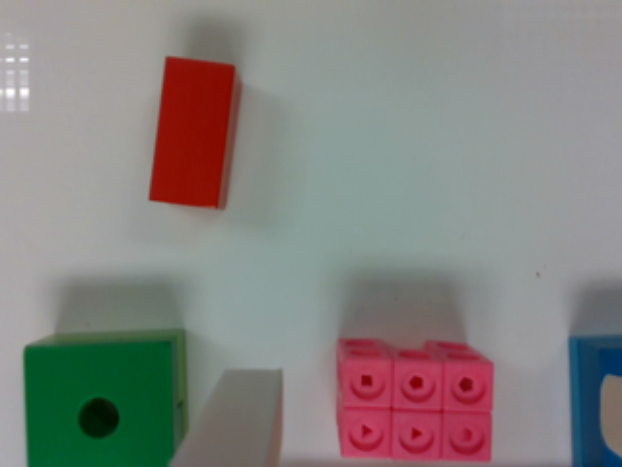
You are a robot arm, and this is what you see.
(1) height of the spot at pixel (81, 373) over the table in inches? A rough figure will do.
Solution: 1 in
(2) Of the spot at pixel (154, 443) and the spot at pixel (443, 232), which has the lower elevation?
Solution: the spot at pixel (443, 232)
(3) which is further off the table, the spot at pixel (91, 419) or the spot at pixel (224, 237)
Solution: the spot at pixel (91, 419)
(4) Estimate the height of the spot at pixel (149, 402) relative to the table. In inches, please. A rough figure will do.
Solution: 1 in
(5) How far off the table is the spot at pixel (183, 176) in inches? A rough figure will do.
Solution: 1 in
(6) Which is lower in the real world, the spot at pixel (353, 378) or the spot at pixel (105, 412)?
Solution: the spot at pixel (105, 412)
